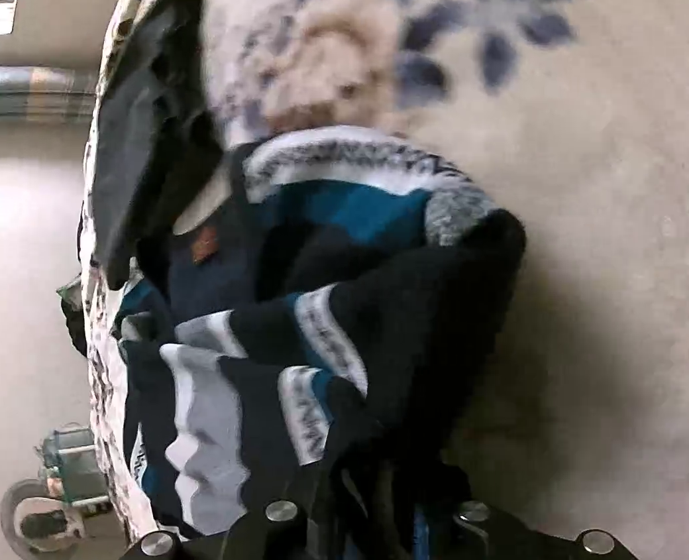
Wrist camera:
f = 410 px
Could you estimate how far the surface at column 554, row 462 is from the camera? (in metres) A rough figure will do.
approx. 0.11 m

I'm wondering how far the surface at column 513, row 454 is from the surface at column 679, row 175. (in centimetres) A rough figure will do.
approx. 11 cm

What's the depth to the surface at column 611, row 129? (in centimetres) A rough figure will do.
approx. 10 cm

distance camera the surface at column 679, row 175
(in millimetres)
approx. 85 mm

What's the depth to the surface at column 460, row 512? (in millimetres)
approx. 73 mm

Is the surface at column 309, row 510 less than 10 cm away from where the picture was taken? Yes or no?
yes

